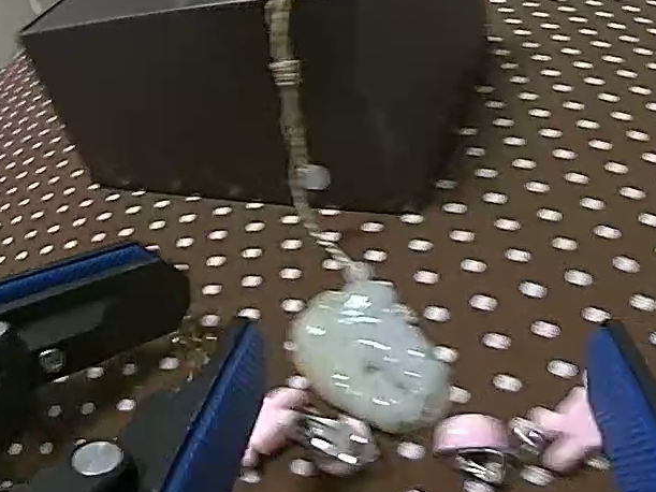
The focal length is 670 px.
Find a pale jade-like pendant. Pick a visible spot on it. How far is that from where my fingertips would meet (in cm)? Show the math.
Where the fingertips would meet: pixel (429, 350), depth: about 12.9 cm
Pale jade-like pendant: pixel (362, 349), depth: about 14.2 cm
Ahead = object depth - fingertip depth = 14.2 - 12.9 = 1.3 cm
Right of the fingertips: about -1.5 cm
Down from the fingertips: about 0.3 cm
Straight-line distance = sqrt(ahead^2 + right^2 + down^2) = sqrt(1.3^2 + (-1.5)^2 + 0.3^2) = 2.0 cm
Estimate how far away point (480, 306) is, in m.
0.156
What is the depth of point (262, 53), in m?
0.164
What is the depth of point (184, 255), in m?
0.191
